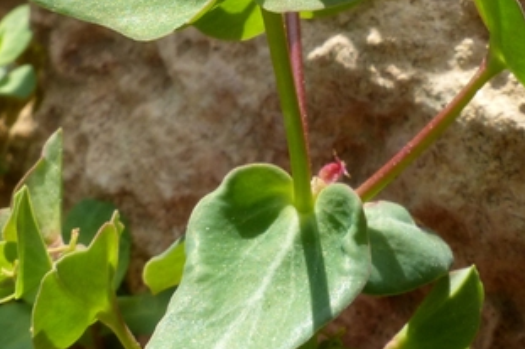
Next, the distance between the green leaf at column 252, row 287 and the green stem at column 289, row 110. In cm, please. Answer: 1.3 cm
